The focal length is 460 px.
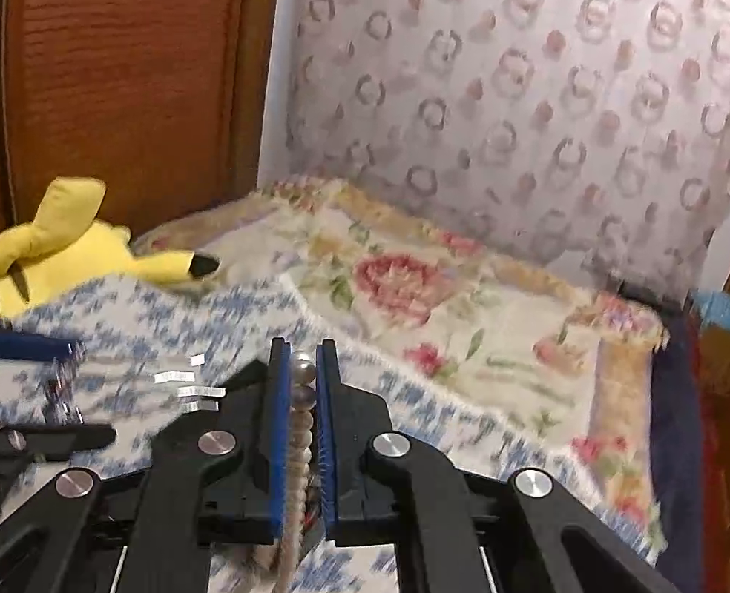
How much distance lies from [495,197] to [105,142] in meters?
1.650

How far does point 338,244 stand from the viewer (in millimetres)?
1290

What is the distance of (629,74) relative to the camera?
1520 mm

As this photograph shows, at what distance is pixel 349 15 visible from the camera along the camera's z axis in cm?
188.0

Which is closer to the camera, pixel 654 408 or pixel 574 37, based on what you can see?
pixel 654 408

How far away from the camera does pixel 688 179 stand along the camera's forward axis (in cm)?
157.2

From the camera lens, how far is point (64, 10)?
0.640 meters

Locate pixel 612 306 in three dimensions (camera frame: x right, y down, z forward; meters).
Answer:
(0.753, 0.050, 1.245)

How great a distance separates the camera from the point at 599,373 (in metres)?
0.988

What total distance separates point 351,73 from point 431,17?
0.489 m

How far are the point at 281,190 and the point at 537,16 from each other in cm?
132.2

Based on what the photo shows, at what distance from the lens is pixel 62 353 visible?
0.203m

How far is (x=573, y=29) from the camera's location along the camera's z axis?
153.6 cm

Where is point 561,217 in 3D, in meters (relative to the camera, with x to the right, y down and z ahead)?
(0.902, -0.333, 1.929)

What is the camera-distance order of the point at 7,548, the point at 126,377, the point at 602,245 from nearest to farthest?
the point at 7,548, the point at 126,377, the point at 602,245

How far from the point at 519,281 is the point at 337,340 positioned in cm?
65.8

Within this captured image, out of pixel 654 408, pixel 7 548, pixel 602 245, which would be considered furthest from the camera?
pixel 602 245

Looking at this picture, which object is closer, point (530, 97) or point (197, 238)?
point (197, 238)

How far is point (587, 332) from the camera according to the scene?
44.25 inches

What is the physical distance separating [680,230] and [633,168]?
1.182 ft

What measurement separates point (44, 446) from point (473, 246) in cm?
137.4

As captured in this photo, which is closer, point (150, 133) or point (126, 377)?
point (126, 377)

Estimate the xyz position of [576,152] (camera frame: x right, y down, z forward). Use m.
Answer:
(0.938, -0.591, 1.771)
